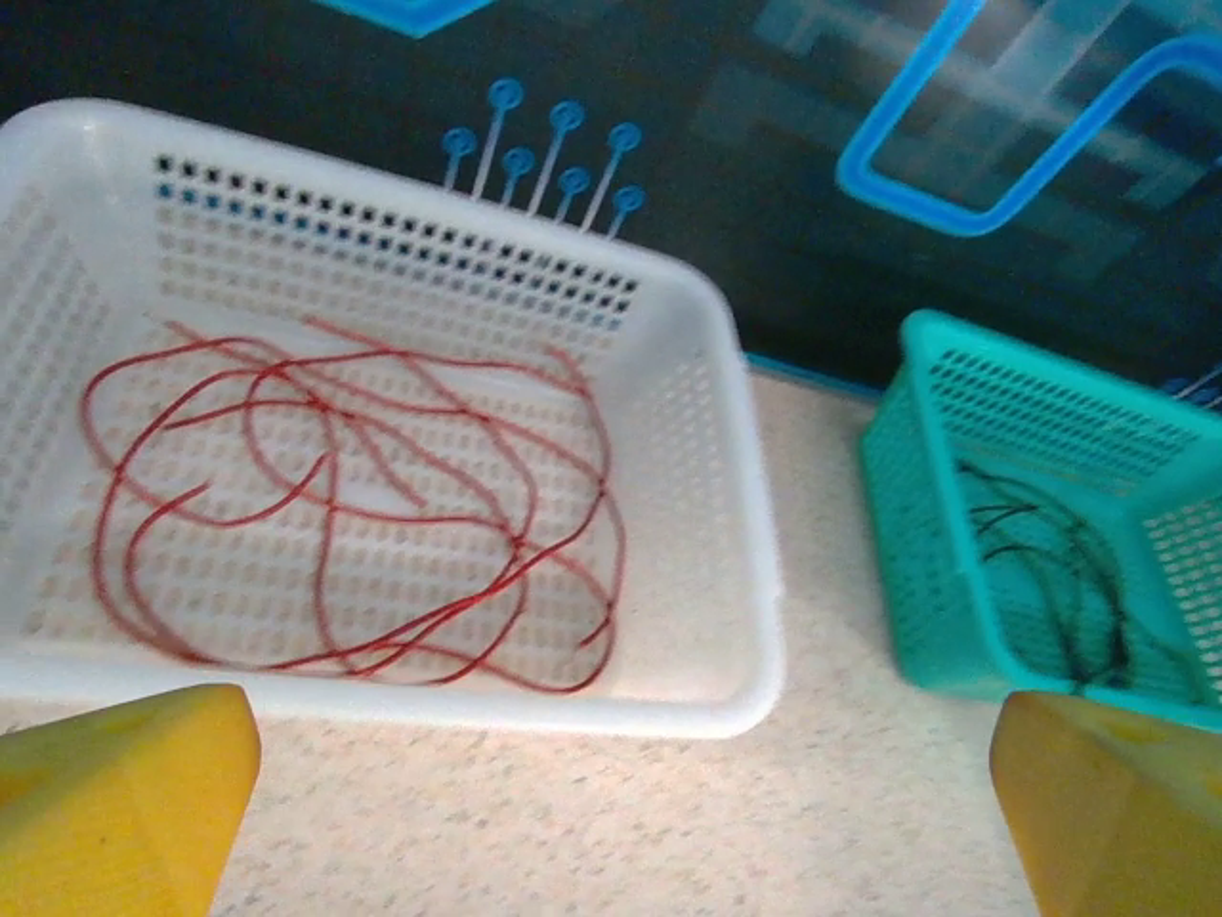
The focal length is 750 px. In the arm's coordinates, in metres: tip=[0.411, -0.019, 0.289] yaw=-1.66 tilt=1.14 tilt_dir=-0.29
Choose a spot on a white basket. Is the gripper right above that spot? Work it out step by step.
White basket: at (758, 575)
Where the gripper would land: (359, 905)
Offset right in the picture ≈ 0.134 m
Offset up in the picture ≈ 0.124 m
Picture right, in the arm's axes = (cos(yaw), sin(yaw)) = (cos(-1.66), sin(-1.66)) = (-0.089, -0.996)
Picture up, in the arm's axes = (-sin(yaw), cos(yaw)) = (0.996, -0.089)
Move = offset right × picture right + offset up × picture up = 0.134 × (-0.089, -0.996) + 0.124 × (0.996, -0.089) = (0.112, -0.144) m
New position = tip + move = (0.411, -0.019) + (0.112, -0.144) = (0.523, -0.163) m
Distance to move = √(0.112² + (-0.144)²) = 0.182 m
Lined up (within 0.02 m)? 0.182 ≥ 0.02, so no
